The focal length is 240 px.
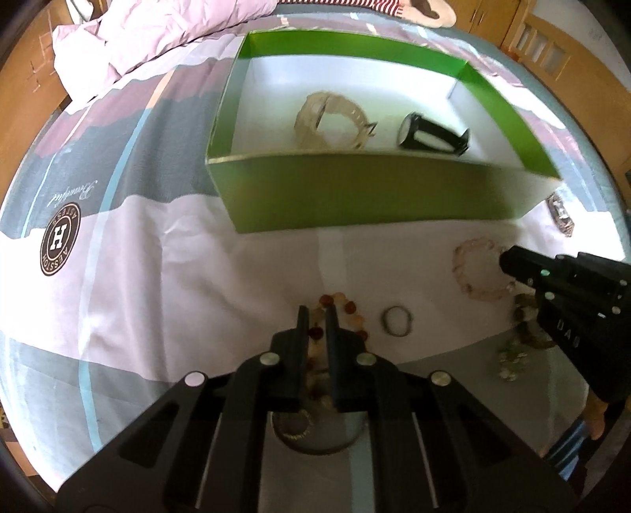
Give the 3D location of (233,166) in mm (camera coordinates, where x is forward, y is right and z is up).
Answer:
(98, -36, 37)

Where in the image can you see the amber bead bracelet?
(347,307)

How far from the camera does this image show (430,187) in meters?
0.130

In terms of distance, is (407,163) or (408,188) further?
(408,188)

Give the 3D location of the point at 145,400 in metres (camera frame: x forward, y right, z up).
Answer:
(0.106, -0.111, -0.098)

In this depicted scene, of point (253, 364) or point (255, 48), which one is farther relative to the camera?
point (255, 48)

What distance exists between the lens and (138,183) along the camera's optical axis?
16.5 cm

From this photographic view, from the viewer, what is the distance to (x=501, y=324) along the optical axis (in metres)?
0.145

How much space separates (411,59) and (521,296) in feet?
0.924

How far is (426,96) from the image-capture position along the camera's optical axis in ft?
0.818

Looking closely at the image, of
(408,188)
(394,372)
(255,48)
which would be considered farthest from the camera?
(255,48)

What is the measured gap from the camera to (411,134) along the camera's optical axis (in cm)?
17.9

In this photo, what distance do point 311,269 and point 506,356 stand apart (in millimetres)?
171

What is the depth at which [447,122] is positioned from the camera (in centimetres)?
23.2

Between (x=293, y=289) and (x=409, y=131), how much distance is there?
160 mm

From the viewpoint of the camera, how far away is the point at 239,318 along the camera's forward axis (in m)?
0.136

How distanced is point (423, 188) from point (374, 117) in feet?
0.430

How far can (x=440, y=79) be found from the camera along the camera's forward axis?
0.746ft
